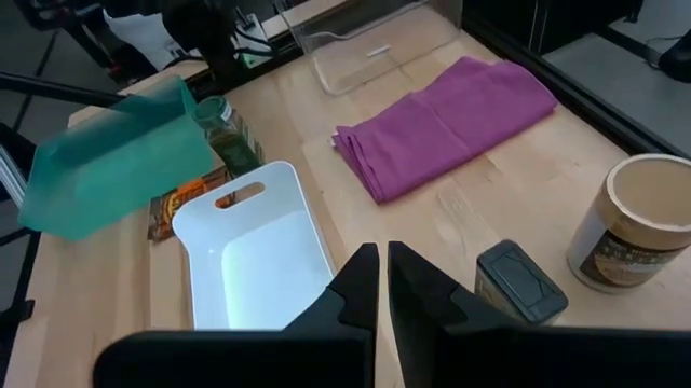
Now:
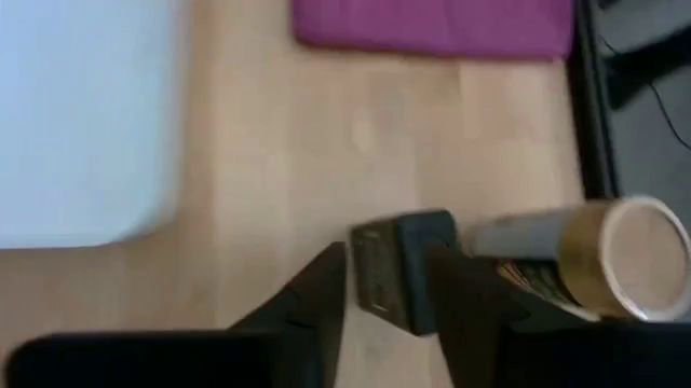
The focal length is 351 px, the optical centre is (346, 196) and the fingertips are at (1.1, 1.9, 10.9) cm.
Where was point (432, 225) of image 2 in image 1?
[500, 252]
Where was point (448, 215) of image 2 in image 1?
[508, 241]
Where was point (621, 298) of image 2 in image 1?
[656, 226]
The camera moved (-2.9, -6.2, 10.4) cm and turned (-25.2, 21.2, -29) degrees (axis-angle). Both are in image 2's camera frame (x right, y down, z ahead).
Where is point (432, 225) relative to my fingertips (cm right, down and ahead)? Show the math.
Match in image 1: (500, 252)
Lens distortion: small
With the camera's turn undone = (500, 252) rotated by (25.2, -21.2, 29) degrees = (360, 133)
Shift in y = 133 - 225 = -92 px
Pixels from centre = 133 - 196 = -63 px
Depth = (focal length * move down - pixels from centre * move ahead) / shift = (351 * (-6.2) - (-63) * 10.4) / (-92) = (-2176.2 - (-655.2)) / (-92) = -1521 / (-92) = 16.5 cm
Right of the camera = (x - centre x) * depth / focal length = (432 - 346) * 16.5 / 351 = 4.0 cm
Down from the camera = (y - centre y) * depth / focal length = (225 - 196) * 16.5 / 351 = 1.4 cm
Offset = (right, down, depth) - fingertips = (4.0, 1.4, 16.5) - (1.1, 1.9, 10.9) = (2.9, -0.5, 5.6) cm
Between the fingers? no
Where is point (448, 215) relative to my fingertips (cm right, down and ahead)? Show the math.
Match in image 1: (508, 241)
Lens distortion: small
With the camera's turn undone = (508, 241) rotated by (25.2, -21.2, 29) degrees = (371, 128)
Shift in y = 128 - 215 = -87 px
Pixels from centre = 128 - 196 = -68 px
Depth = (focal length * move down - pixels from centre * move ahead) / shift = (351 * (-6.2) - (-68) * 10.4) / (-87) = (-2176.2 - (-707.2)) / (-87) = -1469 / (-87) = 16.9 cm
Right of the camera = (x - centre x) * depth / focal length = (448 - 346) * 16.9 / 351 = 4.9 cm
Down from the camera = (y - centre y) * depth / focal length = (215 - 196) * 16.9 / 351 = 0.9 cm
Offset = (right, down, depth) - fingertips = (4.9, 0.9, 16.9) - (1.1, 1.9, 10.9) = (3.8, -1.0, 6.0) cm
Between the fingers? no
